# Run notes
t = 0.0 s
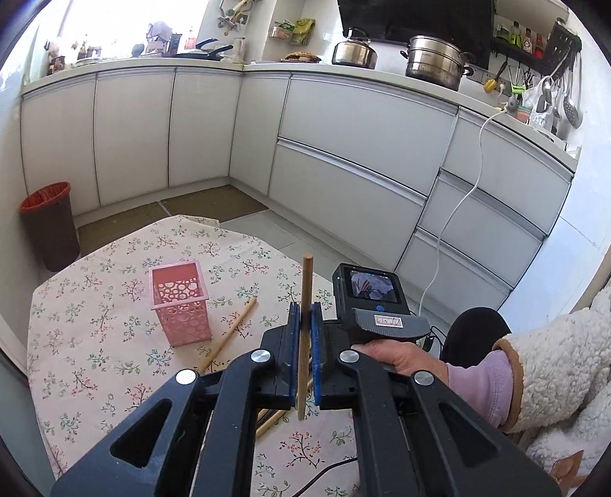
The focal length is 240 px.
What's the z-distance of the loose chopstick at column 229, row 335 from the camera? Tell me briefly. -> Depth: 13.4 in.
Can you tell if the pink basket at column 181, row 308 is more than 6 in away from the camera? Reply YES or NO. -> YES
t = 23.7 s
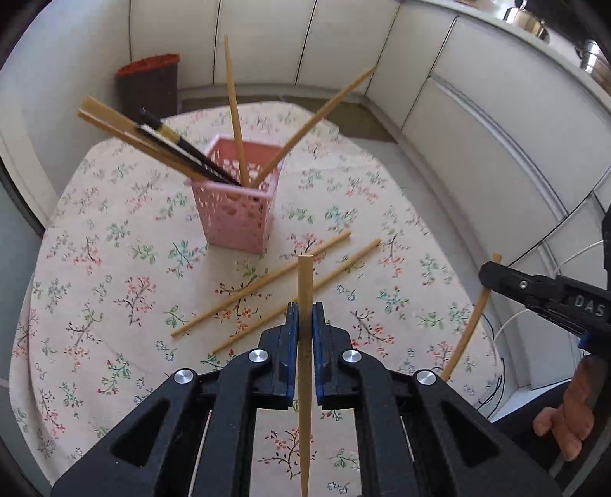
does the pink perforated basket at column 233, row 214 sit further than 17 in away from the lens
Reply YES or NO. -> NO
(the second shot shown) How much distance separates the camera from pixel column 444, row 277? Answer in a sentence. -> The depth is 11.9 in.
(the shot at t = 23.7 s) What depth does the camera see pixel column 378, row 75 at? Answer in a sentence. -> I'd say 38.6 in.
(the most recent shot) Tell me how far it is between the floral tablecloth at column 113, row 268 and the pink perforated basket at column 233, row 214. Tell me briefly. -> Around 6.4 in.
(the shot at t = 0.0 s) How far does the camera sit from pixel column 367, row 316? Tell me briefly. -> Somewhere near 7.9 in.
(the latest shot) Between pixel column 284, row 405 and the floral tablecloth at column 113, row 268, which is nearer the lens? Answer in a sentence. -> Pixel column 284, row 405 is in front.
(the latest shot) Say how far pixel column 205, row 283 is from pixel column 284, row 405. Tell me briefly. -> Straight line: 7.6 in.
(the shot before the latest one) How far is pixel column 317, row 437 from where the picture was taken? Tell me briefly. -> 9.3 in, roughly.
